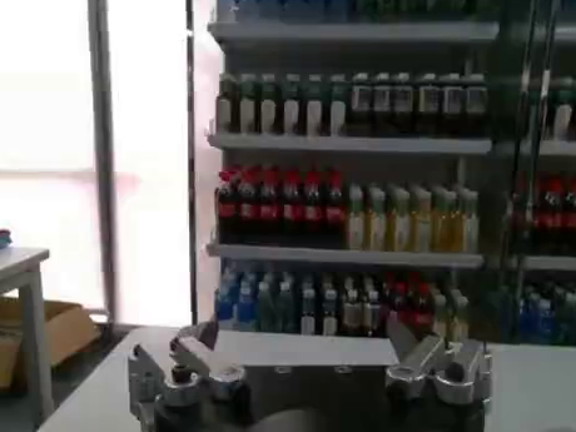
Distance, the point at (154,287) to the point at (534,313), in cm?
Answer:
167.8 cm
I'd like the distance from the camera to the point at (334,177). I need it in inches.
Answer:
55.3 in
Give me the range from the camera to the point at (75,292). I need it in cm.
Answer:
216.3 cm
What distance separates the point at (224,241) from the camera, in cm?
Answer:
139.4 cm
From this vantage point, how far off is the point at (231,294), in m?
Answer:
1.425 m
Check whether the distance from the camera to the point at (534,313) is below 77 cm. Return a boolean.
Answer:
false
